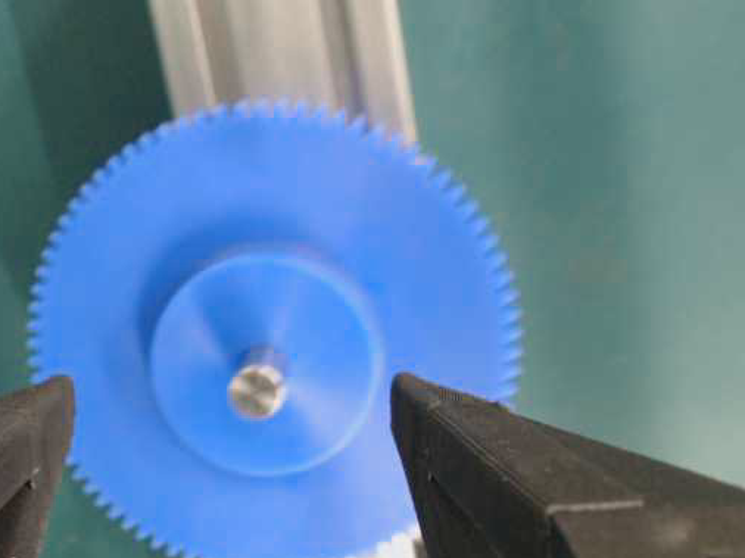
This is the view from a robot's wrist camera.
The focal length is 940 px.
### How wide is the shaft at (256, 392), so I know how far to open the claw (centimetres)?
A gripper closing on the shaft at (256, 392) needs an opening of about 1.3 centimetres.

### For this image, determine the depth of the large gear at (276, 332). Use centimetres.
In this image, the depth of the large gear at (276, 332) is roughly 22.3 centimetres.

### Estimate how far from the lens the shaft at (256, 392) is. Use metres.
The shaft at (256, 392) has a depth from the camera of 0.211 metres.

